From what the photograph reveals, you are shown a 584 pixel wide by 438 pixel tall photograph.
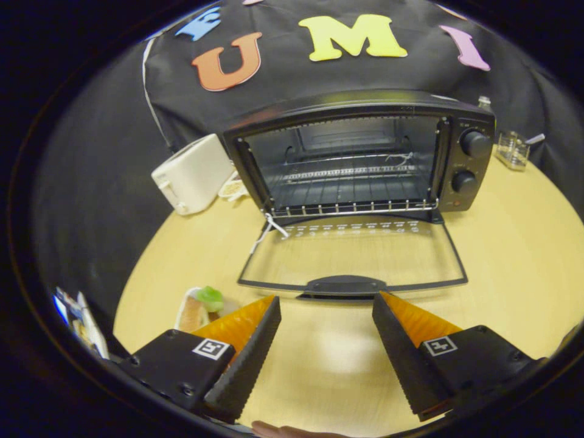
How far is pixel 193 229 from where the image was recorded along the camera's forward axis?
432mm

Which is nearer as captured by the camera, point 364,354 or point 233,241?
point 364,354

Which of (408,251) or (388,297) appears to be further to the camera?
(408,251)

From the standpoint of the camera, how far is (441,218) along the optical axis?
8.51 inches

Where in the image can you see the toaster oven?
(358,155)

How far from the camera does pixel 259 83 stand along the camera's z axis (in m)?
0.523

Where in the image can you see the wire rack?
(351, 191)

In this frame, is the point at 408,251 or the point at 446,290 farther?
the point at 408,251

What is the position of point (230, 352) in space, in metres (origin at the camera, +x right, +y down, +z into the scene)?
(-0.033, 0.069, 0.066)

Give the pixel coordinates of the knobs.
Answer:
[465, 182]

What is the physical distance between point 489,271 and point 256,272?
33.8 cm

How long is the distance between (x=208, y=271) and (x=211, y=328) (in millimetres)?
246

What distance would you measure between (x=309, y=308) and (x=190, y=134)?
0.857m

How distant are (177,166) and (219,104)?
43.6cm

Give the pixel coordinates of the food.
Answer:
(200, 307)

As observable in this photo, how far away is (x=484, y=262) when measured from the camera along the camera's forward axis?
15.9 centimetres

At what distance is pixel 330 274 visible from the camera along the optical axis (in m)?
0.241

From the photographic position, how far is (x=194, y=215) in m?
0.483

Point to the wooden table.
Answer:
[516, 255]

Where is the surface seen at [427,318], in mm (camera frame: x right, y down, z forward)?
(77, 69, 80)

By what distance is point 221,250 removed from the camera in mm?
344

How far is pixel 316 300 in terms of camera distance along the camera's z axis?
0.722 ft

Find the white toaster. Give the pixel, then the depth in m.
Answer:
(192, 174), 0.400 m
